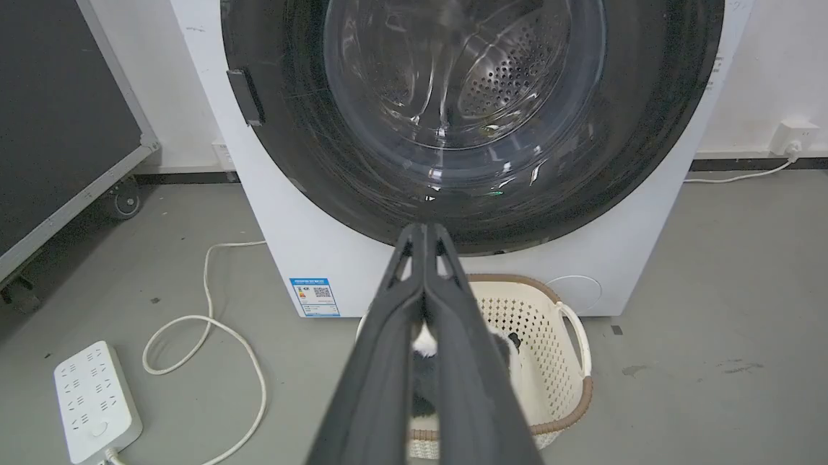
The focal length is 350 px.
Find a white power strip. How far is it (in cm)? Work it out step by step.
Position in the image: (101, 422)
Edge pixels: (62, 420), (130, 395)
Span in pixels = sqrt((130 - 62)^2 + (420 - 395)^2) = 72 px
True span ≈ 11.4 cm
Depth = focal length * true span / span in pixels = 350 * 11.4 / 72 = 55.4 cm
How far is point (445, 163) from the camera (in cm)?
49.6
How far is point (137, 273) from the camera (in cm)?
86.4
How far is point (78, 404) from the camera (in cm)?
57.3
